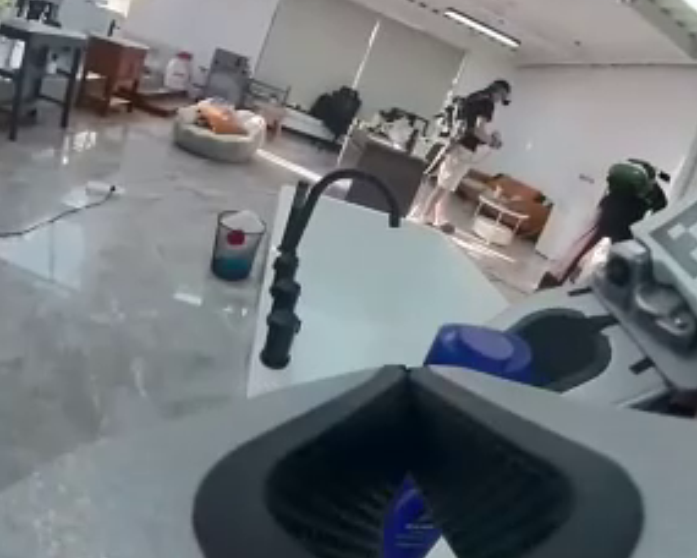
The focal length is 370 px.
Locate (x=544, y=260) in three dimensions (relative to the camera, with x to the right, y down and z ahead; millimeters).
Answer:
(2343, -145, 4089)

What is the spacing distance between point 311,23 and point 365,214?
4.505m

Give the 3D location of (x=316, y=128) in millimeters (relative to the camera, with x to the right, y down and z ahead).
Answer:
(-525, -2241, 5258)

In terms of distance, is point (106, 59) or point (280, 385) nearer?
point (280, 385)

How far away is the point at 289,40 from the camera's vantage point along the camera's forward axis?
4628 mm

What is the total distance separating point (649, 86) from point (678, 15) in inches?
44.65

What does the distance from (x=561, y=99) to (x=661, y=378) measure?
5801 mm

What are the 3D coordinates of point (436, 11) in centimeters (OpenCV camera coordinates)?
(117.5, -375.1, 418.7)

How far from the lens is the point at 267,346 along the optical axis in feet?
1.986

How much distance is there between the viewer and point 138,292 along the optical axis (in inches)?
59.73

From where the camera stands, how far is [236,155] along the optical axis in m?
3.468

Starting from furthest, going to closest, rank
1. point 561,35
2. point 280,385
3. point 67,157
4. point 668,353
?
point 561,35
point 67,157
point 280,385
point 668,353

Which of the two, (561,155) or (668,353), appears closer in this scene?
(668,353)

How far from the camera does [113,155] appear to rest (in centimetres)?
260.3

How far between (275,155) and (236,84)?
194.5 cm

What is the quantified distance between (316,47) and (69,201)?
420.3 centimetres

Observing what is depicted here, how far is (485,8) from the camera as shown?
3698 millimetres

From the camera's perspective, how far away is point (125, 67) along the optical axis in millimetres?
3238

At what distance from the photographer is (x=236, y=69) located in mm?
5021

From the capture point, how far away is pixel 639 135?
10.622 feet

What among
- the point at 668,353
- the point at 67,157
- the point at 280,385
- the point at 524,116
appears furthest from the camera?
the point at 524,116

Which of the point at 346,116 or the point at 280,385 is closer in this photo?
the point at 280,385

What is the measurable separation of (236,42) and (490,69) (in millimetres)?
3936
